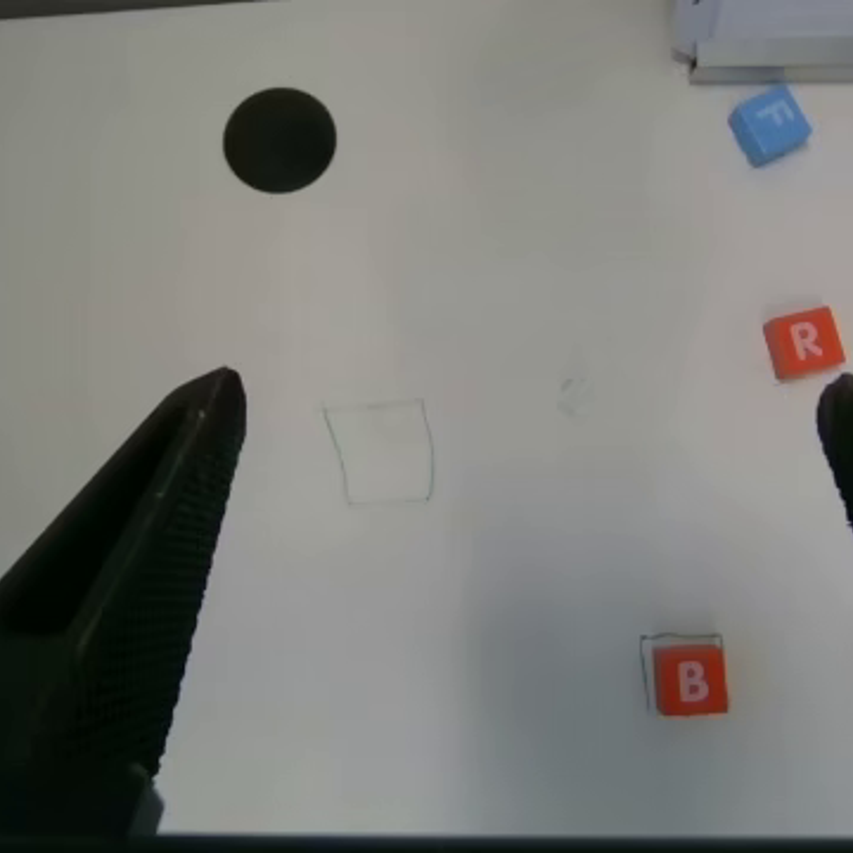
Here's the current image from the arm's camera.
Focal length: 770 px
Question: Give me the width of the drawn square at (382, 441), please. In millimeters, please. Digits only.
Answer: 46

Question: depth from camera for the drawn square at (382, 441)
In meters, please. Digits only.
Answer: 0.377

